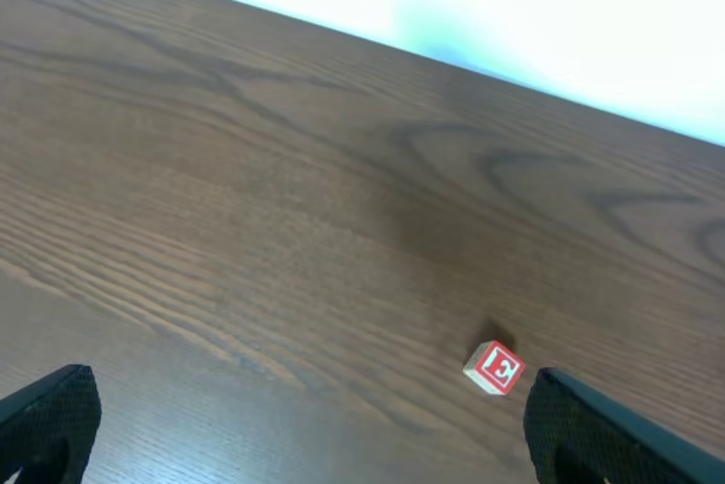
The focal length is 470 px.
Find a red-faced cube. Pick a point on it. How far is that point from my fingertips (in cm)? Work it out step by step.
Where the fingertips would meet: pixel (303, 391), depth ≈ 9.5 cm
Red-faced cube: pixel (495, 368), depth ≈ 36.0 cm
Forward = object depth - fingertip depth = 36.0 - 9.5 = 26.5 cm
Right of the fingertips ≈ 14.6 cm
Down from the fingertips ≈ 7.7 cm
Straight-line distance = √(forward² + right² + down²) = √(26.5² + 14.6² + 7.7²) = 31.2 cm
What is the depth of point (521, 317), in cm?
40.4
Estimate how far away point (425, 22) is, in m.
0.475
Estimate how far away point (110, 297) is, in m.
0.405
